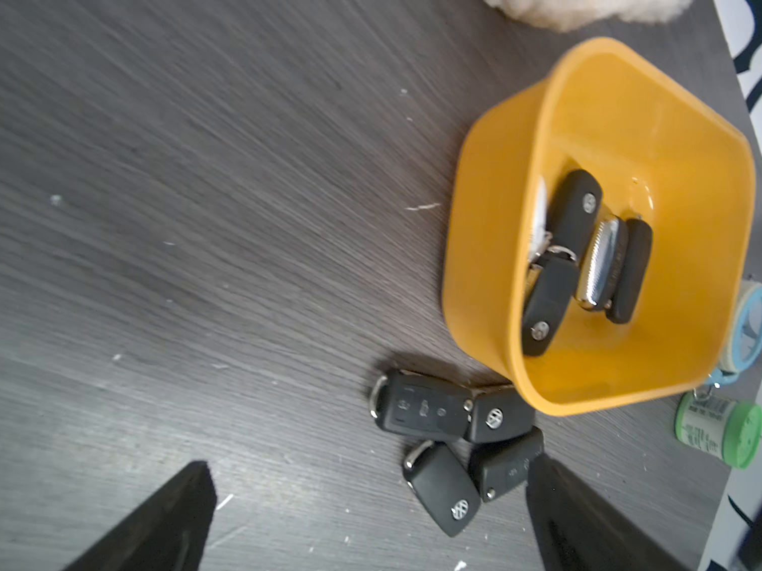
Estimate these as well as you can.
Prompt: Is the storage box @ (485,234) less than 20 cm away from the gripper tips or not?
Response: yes

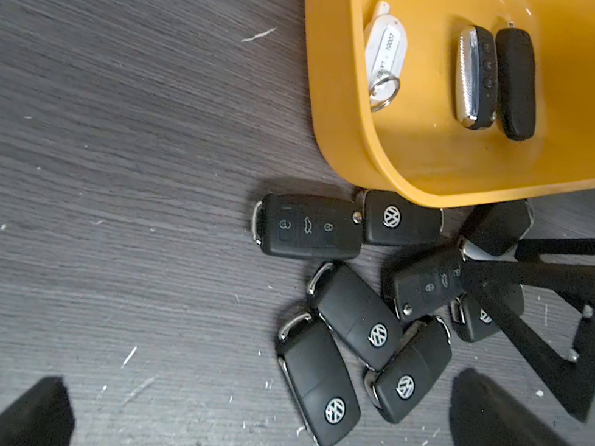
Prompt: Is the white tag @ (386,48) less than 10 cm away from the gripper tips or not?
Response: no

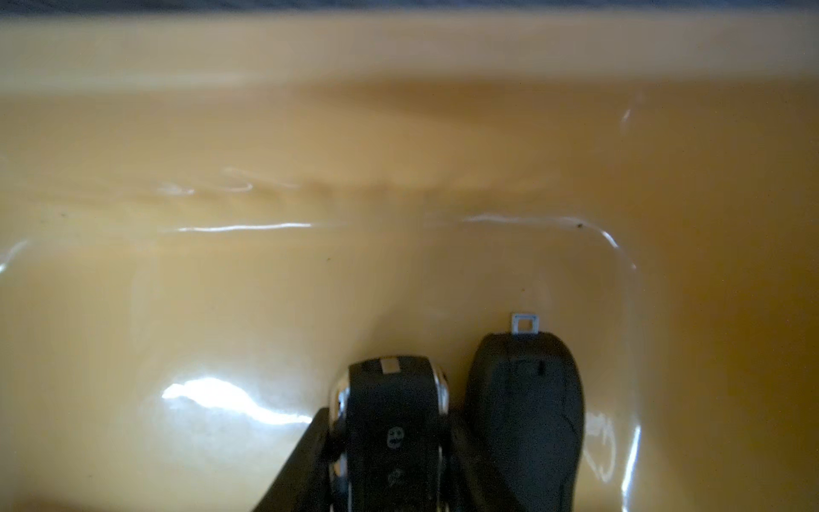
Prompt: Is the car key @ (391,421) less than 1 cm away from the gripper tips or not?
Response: no

